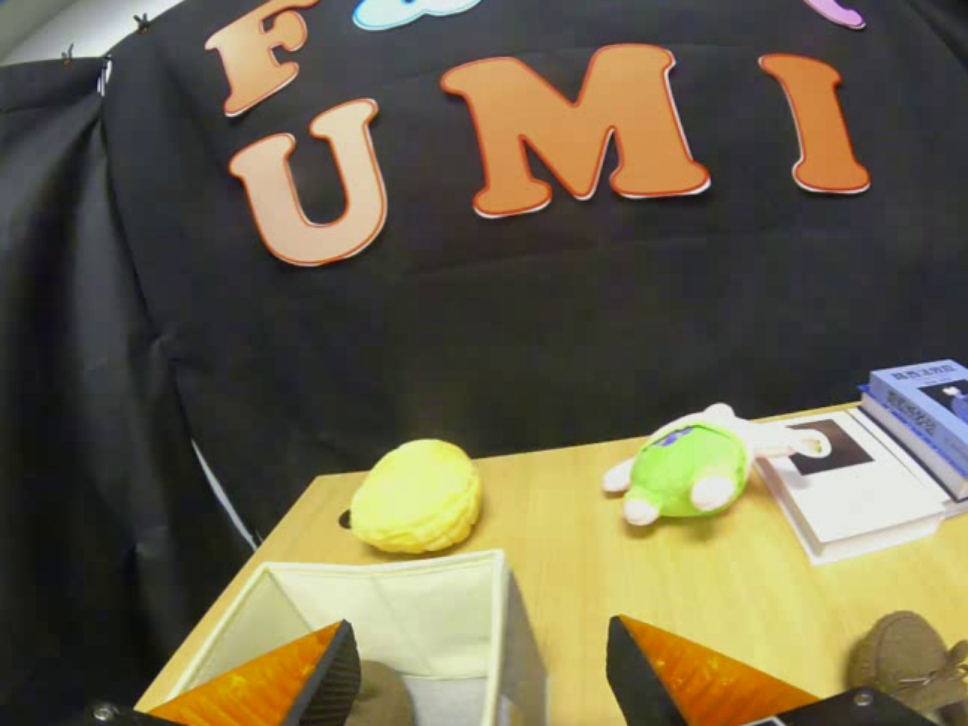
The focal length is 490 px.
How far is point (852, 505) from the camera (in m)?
0.389
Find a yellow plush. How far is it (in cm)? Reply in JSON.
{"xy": [415, 497], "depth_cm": 53.5}
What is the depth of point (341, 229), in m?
0.739
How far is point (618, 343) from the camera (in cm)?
74.9
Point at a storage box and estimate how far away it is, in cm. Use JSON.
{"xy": [467, 707], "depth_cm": 33.3}
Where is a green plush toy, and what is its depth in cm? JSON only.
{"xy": [693, 470], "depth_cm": 44.5}
